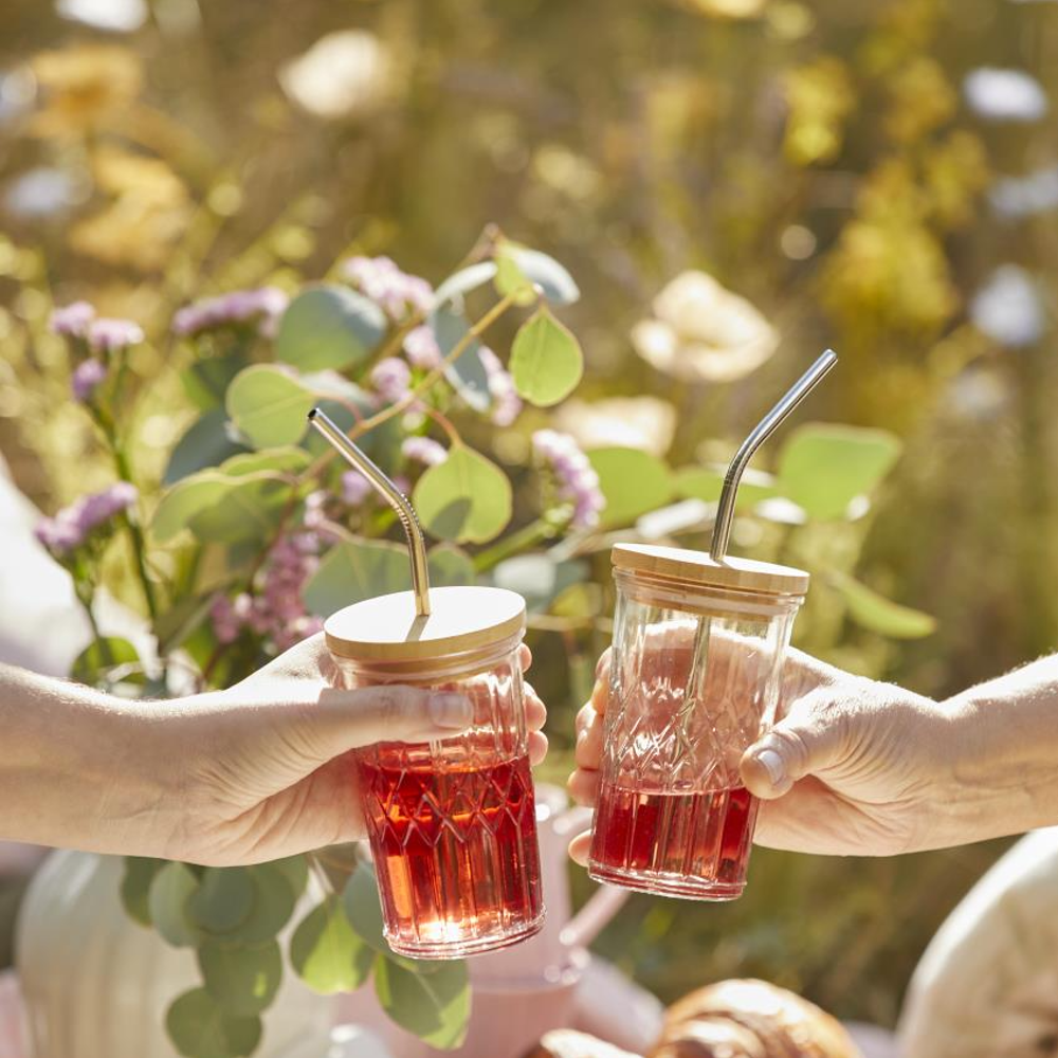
What's farther from the viewpoint: the purple flower sprig at (233, 312) or the glass tumbler at (449, 781)? Tell me briefly.
The farther one is the purple flower sprig.
Say the depth of the bamboo lid at (425, 634). Tell me briefly.
Around 0.879m.
At what distance from the camera does the stainless steel straw at (755, 442) appear? Tell me briefly.
I'd estimate 0.918m.
How far from the camera would you say the spot at pixel (271, 460) is? Tell me briefly.
Around 1.085m.
At what distance from the camera does the spot at pixel (495, 709) appear? Tell me briefly.
Roughly 0.909m.
Estimate how far the spot at pixel (271, 460) lies from the glass tumbler at (449, 781) in the physical scene. Tell me briefly.
The distance is about 0.238m.
What distance separates the spot at pixel (344, 630) from the camera? Tell me briefly.
Roughly 0.891m.
